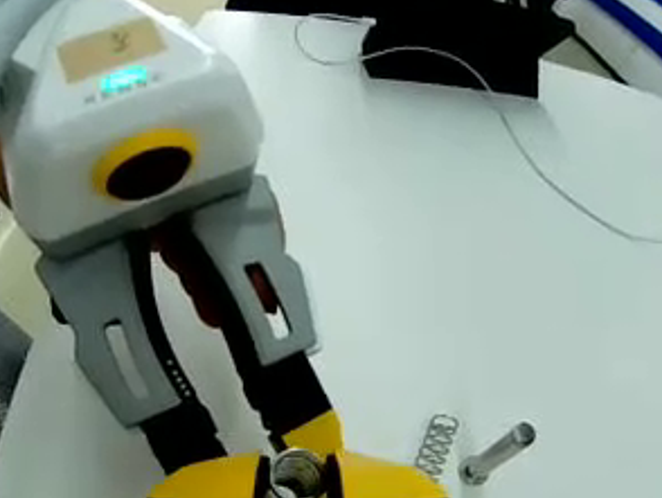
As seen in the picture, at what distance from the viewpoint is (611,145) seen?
50.3cm

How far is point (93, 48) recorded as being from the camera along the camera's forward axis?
0.094 meters

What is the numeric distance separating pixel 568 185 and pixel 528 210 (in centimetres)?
8.0

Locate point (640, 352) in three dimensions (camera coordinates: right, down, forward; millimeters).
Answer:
(234, 80, 297)

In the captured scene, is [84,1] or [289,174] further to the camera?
[289,174]

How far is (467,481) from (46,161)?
23.9cm

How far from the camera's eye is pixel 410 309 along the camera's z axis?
298 millimetres

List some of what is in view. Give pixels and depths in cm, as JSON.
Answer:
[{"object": "spring", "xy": [437, 445], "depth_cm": 23.6}, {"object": "pin", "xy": [498, 451], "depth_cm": 19.8}]

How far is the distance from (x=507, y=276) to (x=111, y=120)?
300 mm

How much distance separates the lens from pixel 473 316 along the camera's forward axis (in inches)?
11.83

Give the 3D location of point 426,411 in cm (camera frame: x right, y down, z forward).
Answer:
(5.4, 9.1, 25.1)

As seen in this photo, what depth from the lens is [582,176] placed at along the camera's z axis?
440mm

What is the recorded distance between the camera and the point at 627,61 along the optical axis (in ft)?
8.785

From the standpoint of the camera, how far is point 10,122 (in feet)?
0.317

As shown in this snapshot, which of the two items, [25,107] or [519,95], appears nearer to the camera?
[25,107]

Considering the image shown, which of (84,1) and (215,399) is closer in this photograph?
(84,1)

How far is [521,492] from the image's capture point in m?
0.222

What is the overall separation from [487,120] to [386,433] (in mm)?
367
